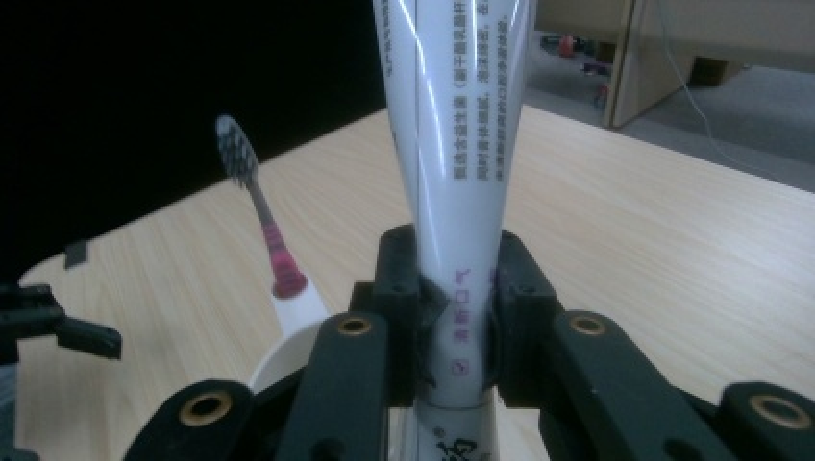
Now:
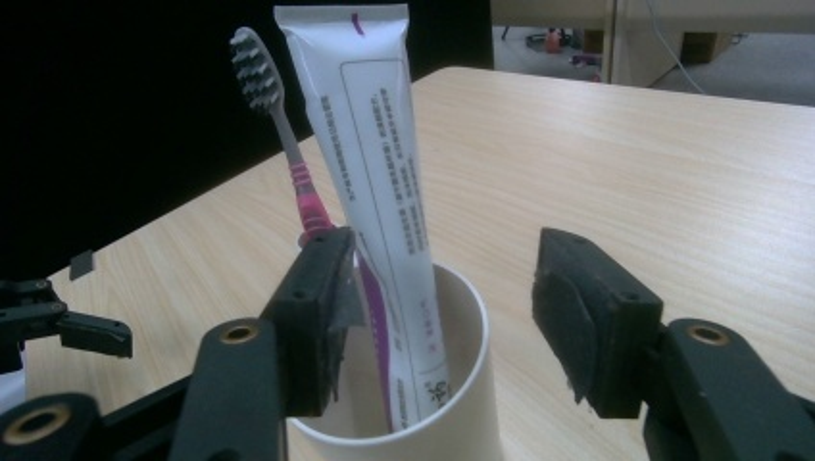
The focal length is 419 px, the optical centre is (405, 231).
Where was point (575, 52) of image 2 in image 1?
[588, 60]
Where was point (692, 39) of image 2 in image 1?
[704, 61]
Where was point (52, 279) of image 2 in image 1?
[47, 265]
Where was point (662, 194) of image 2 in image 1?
[621, 256]
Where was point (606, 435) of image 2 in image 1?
out of view
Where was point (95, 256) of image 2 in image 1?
[89, 246]
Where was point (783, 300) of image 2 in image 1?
[702, 378]
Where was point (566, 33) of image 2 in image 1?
[581, 39]
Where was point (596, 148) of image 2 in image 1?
[572, 198]
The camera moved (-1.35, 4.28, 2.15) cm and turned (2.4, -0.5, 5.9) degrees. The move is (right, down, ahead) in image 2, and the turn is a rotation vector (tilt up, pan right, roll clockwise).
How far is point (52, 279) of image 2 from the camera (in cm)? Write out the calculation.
Same point in image 1: (47, 265)
Lens distortion: small
Corrected for the turn = (47, 265) rotated by (-2.4, 0.5, -5.9) degrees = (57, 319)
Parallax in y = 319 - 279 = 40 px
Pixels from centre = 319 - 231 = 88 px
Depth = (focal length × move down - pixels from centre × move ahead) / parallax = (419 × 4.28 - 88 × 2.15) / 40 = (1793.32 - 189.2) / 40 = 1604.12 / 40 = 40.1 cm
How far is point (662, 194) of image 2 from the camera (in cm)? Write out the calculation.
Same point in image 1: (621, 256)
Lens distortion: small
Corrected for the turn = (621, 256) rotated by (-2.4, 0.5, -5.9) degrees = (628, 251)
Parallax in y = 251 - 194 = 57 px
Pixels from centre = 251 - 231 = 20 px
Depth = (focal length × move down - pixels from centre × move ahead) / parallax = (419 × 4.28 - 20 × 2.15) / 57 = (1793.32 - 43) / 57 = 1750.32 / 57 = 30.7 cm
